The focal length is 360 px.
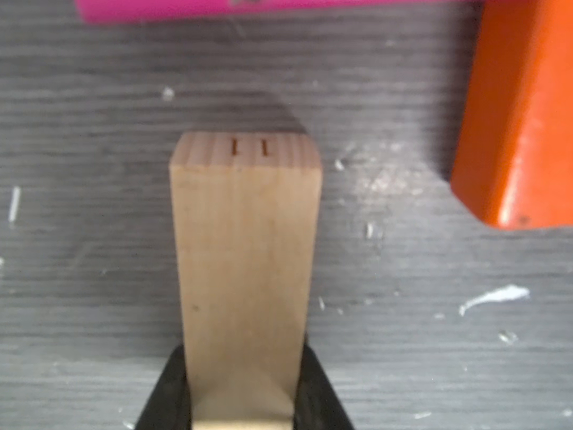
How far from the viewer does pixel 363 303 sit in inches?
3.60

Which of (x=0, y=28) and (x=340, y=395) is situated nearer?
(x=0, y=28)

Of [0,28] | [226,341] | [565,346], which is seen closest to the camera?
[0,28]

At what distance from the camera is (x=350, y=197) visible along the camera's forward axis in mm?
75

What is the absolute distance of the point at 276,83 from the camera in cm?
6.1

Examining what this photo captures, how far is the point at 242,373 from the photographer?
0.08 m

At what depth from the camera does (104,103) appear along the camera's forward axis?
0.193ft

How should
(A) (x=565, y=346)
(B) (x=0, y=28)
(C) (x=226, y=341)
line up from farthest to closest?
(A) (x=565, y=346) > (C) (x=226, y=341) > (B) (x=0, y=28)

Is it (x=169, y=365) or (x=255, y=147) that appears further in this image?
(x=169, y=365)

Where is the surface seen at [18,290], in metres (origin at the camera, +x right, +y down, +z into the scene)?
(-0.064, 0.017, 0.079)

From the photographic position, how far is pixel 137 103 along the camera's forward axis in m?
0.06

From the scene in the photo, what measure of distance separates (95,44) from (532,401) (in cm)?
14.1

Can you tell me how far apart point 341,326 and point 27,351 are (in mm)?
82

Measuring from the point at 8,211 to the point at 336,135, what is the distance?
0.07m

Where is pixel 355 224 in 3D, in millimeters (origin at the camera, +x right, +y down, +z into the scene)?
(14, 1, 79)

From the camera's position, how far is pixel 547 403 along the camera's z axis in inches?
4.68

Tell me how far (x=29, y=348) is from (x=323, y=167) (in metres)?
0.09

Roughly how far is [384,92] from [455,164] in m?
0.02

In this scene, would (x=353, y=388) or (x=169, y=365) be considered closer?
(x=169, y=365)

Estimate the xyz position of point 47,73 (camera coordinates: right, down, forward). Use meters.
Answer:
(-0.042, -0.023, 0.055)

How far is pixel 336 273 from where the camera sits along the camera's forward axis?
0.09 m

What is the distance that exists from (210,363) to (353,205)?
0.138 ft

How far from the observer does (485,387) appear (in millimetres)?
113
